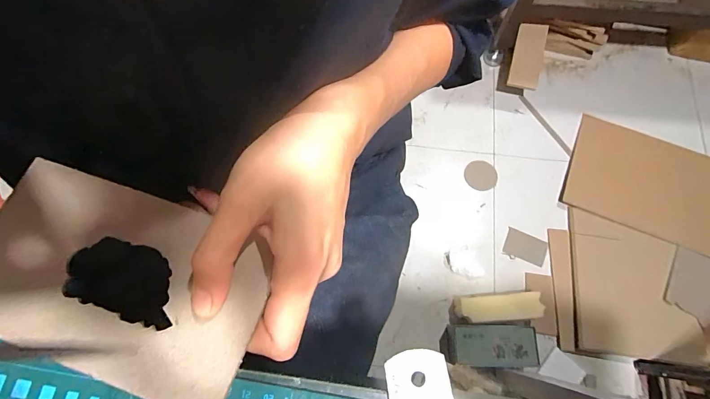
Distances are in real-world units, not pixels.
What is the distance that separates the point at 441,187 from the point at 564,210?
34.0cm

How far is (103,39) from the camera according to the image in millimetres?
220

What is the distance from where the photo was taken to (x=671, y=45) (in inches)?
47.24

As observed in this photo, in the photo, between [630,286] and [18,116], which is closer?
[18,116]

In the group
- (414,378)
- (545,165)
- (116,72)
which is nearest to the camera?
(414,378)

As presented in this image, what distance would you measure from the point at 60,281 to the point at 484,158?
40.77 inches

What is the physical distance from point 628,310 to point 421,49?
0.93 m

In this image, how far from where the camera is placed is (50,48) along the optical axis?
207 mm

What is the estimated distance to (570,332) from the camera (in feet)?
2.85

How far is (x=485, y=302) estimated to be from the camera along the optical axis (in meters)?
0.88

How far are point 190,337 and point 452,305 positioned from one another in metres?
0.83

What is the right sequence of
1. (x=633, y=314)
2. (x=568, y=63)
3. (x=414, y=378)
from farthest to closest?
(x=568, y=63), (x=633, y=314), (x=414, y=378)

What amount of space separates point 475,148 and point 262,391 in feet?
3.39

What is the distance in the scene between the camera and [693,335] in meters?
0.85

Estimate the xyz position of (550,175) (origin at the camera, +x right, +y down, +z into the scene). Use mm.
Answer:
(563, -69, 1031)

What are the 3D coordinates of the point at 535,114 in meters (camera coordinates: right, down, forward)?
(0.552, -0.262, 1.098)

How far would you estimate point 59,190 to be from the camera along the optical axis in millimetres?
202

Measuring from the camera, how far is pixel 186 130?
0.26 metres

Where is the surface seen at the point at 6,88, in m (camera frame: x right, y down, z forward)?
(-0.192, -0.061, 0.198)

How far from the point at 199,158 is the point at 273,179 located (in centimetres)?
11.5

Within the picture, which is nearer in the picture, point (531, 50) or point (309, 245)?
point (309, 245)

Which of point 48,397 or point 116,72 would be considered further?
point 116,72

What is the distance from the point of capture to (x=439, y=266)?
0.95m
